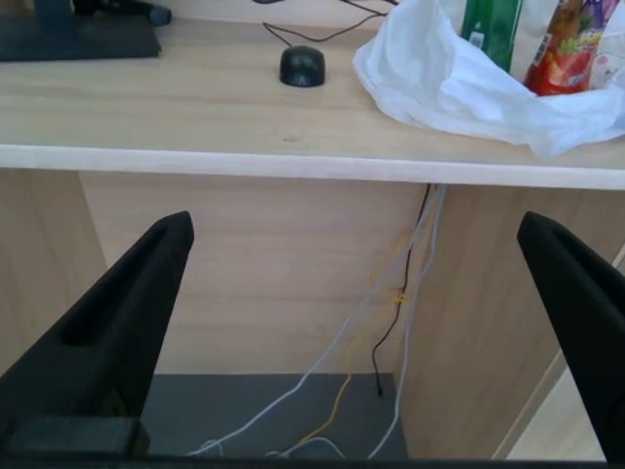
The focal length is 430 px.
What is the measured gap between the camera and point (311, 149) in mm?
338

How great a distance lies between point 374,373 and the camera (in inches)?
48.73

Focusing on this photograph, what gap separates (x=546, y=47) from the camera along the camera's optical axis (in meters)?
0.45

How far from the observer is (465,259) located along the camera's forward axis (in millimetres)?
766

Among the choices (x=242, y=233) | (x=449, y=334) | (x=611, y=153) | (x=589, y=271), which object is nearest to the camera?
(x=589, y=271)

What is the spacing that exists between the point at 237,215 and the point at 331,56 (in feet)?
1.46

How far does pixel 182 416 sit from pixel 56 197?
67.9 cm

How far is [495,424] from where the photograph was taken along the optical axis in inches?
25.93

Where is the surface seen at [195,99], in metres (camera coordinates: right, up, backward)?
(-0.113, 0.130, -0.419)

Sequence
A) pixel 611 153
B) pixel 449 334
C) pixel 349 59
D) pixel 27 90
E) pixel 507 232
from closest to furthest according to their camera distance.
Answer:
pixel 611 153, pixel 27 90, pixel 349 59, pixel 507 232, pixel 449 334

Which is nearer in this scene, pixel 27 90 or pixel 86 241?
pixel 27 90

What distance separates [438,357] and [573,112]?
0.69 meters

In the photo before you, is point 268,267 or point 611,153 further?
point 268,267

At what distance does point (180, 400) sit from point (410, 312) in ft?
2.22

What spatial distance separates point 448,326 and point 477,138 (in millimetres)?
560

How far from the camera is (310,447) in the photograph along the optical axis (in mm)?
1099

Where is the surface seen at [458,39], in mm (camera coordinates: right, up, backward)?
(109, 145, -314)

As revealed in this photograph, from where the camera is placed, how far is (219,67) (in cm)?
50.6

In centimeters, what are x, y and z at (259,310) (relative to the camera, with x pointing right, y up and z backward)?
(-13.7, -20.2, -110.5)

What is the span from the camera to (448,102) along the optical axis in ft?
1.04

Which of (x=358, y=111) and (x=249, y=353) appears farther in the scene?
(x=249, y=353)

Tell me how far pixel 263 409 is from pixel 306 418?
12.1 cm

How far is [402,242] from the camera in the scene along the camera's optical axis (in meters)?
0.96
